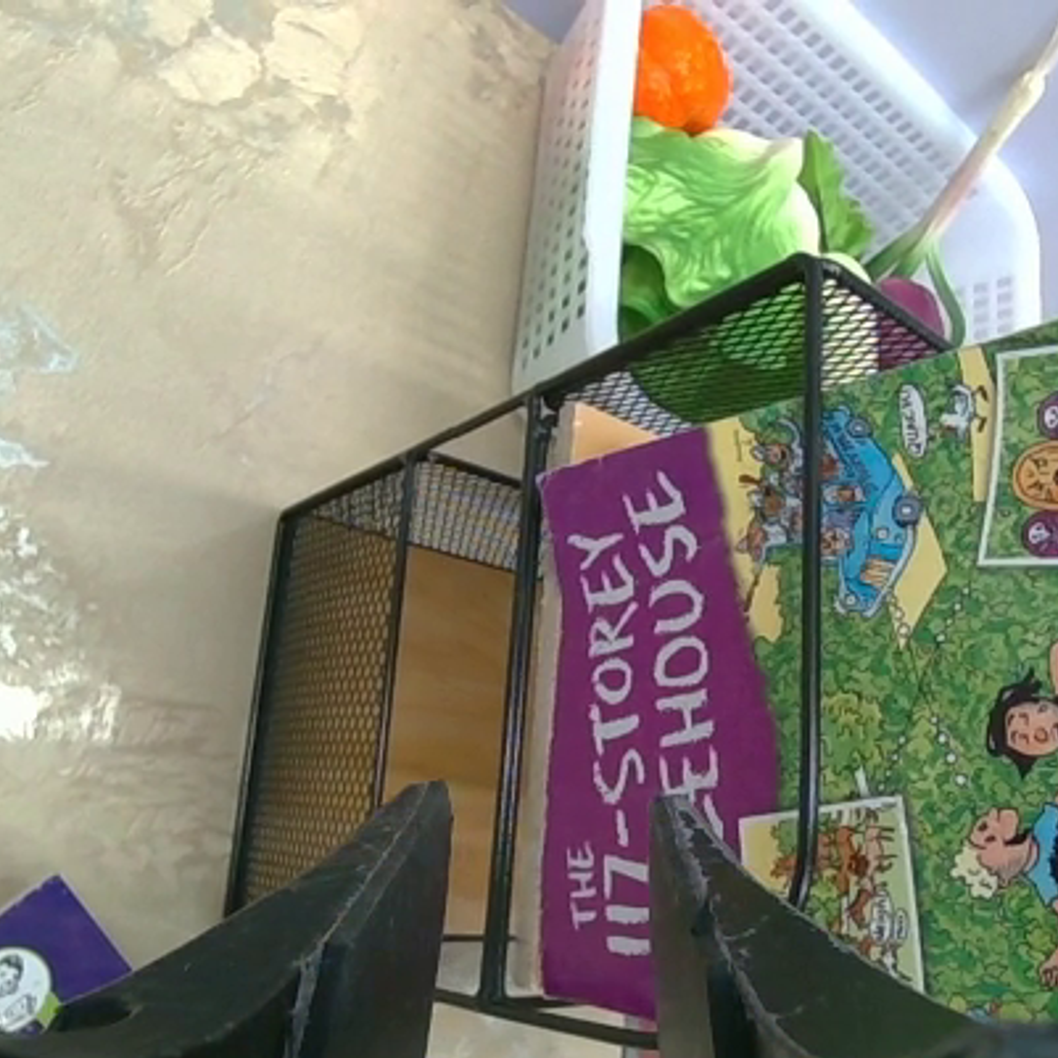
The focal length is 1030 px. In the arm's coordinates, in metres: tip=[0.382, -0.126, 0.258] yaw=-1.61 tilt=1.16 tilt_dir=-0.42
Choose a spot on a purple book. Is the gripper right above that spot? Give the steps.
Purple book: at (43, 951)
Spot straight below the gripper: (69, 814)
Offset right in the image ≈ -0.012 m
Offset up in the image ≈ -0.039 m
Image right, in the arm's axes = (cos(yaw), sin(yaw)) = (cos(-1.61), sin(-1.61)) = (-0.039, -0.999)
Image up, in the arm's axes = (-sin(yaw), cos(yaw)) = (0.999, -0.039)
Move = offset right × image right + offset up × image up = -0.012 × (-0.039, -0.999) + (-0.039) × (0.999, -0.039) = (-0.038, 0.014) m
New position = tip + move = (0.382, -0.126) + (-0.038, 0.014) = (0.344, -0.112) m
Length of the move = √((-0.038)² + 0.014²) = 0.040 m
Lined up (within 0.02 m)? 0.040 ≥ 0.02, so no
